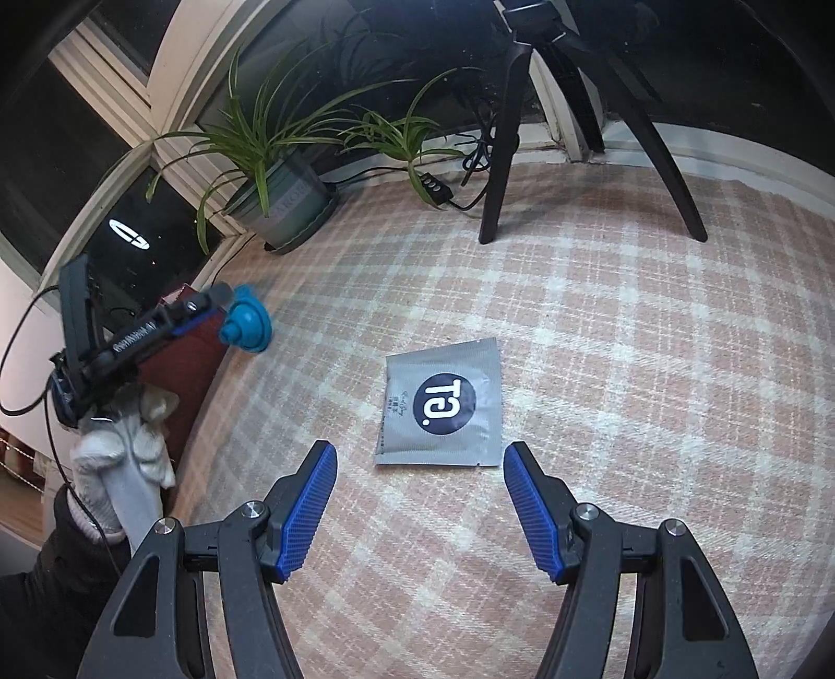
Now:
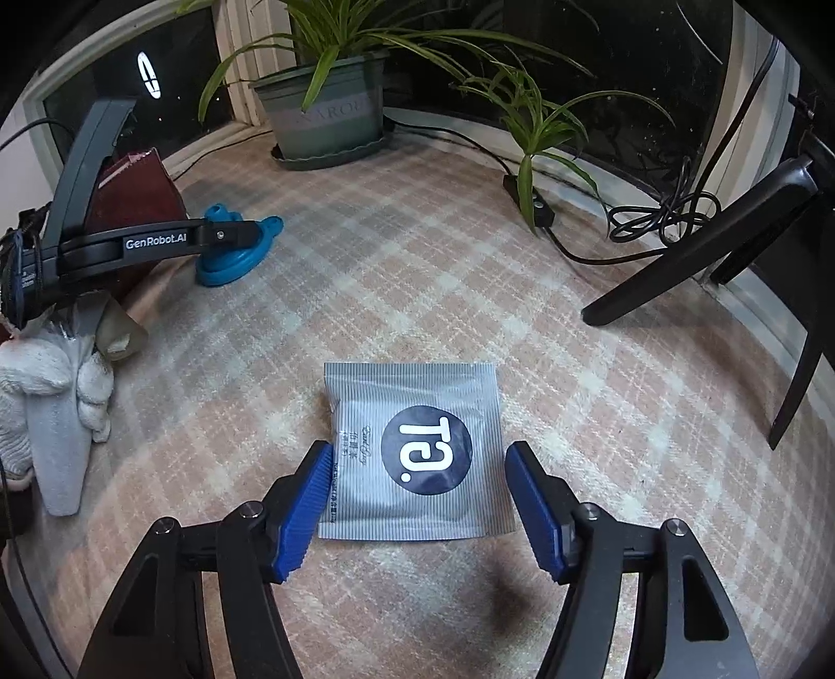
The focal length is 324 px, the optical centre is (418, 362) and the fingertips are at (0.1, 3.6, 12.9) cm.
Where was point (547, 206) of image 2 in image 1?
[444, 185]
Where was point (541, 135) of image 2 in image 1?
[407, 144]
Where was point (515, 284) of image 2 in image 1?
[433, 248]
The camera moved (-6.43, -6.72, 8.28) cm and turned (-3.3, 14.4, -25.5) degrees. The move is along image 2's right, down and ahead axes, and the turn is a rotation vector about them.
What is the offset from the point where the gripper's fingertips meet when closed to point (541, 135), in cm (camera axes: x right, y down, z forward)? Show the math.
Same point in image 1: (407, 144)
Lens distortion: too large to triangulate
Depth by eye ≈ 17.5 cm
Right of the camera ≈ 8.7 cm
Down from the camera ≈ -16.1 cm
From the fingertips = (right, down, depth) − fingertips = (8.7, -16.1, 17.5) − (0.1, 3.6, 12.9) = (8.6, -19.7, 4.6) cm
Between the fingers? no
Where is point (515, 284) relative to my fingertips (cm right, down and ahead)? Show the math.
Same point in image 1: (433, 248)
Lens distortion: small
Without the rotation = (433, 248) rotated by (3.3, -14.4, 25.5) degrees = (406, 227)
Shift in x = 406 − 515 = -109 px
Pixels from centre = 406 − 418 = -12 px
Depth = (focal length × move right − pixels from centre × move ahead) ÷ shift = (324 × (-6.43) − (-12) × 8.28) ÷ (-109) = (-2083.32 − (-99.36)) ÷ (-109) = -1983.96 ÷ (-109) = 18.2 cm
Right of the camera ≈ 5.8 cm
Down from the camera ≈ -4.6 cm
From the fingertips = (right, down, depth) − fingertips = (5.8, -4.6, 18.2) − (0.1, 3.6, 12.9) = (5.7, -8.2, 5.3) cm
Between the fingers? no
